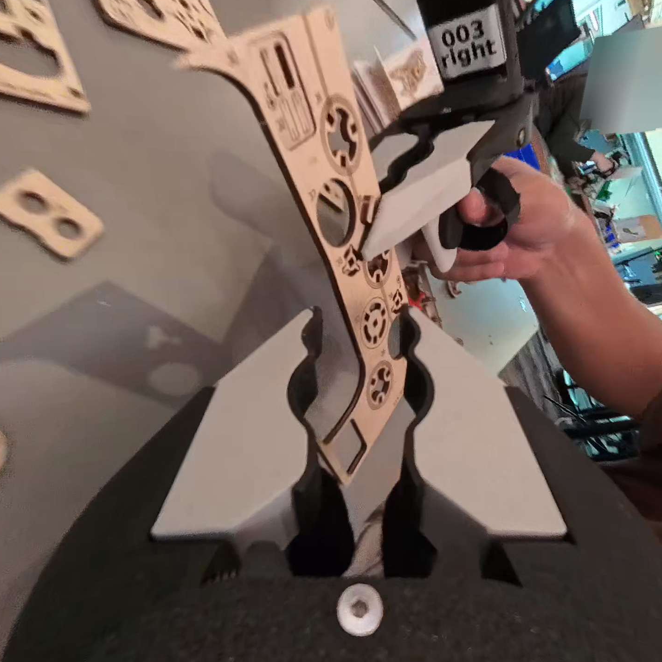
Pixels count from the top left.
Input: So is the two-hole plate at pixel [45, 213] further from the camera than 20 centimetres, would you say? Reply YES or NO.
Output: NO.
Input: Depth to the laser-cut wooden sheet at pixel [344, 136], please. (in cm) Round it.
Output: Roughly 14 centimetres.
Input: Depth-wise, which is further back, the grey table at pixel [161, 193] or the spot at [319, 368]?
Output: The spot at [319, 368].
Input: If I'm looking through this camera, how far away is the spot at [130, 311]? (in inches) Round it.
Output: Roughly 7 inches.
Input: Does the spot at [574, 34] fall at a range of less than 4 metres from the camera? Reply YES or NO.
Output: YES.
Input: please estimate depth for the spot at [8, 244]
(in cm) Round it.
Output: Roughly 15 centimetres.
